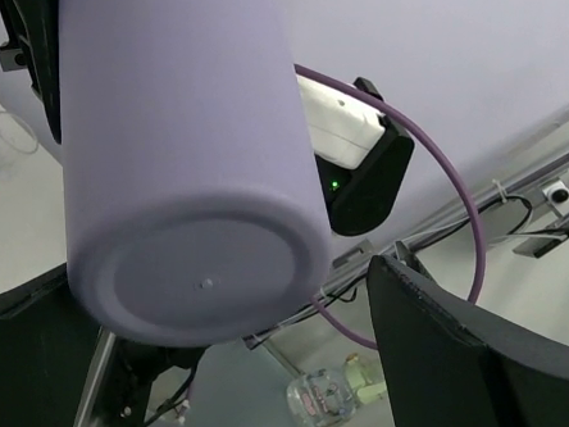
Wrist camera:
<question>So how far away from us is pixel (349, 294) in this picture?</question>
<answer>About 974mm</answer>
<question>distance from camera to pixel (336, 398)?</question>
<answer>About 956mm</answer>
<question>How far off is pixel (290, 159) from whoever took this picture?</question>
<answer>About 110mm</answer>
